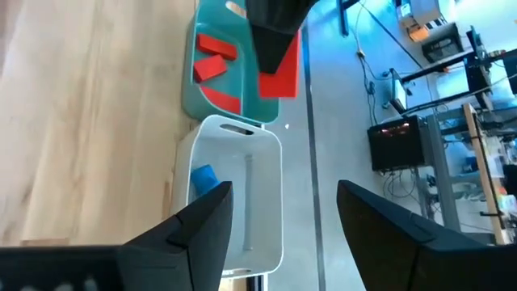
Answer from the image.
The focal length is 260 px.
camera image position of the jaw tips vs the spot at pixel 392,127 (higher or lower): lower
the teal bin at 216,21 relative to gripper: left by 9.5 cm, up by 9.9 cm and forward by 40.7 cm
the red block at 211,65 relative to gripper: left by 9.9 cm, up by 2.8 cm and forward by 36.0 cm
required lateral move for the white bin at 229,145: left
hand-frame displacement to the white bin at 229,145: left by 6.9 cm, down by 9.5 cm and forward by 31.2 cm
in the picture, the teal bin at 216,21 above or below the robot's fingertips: above
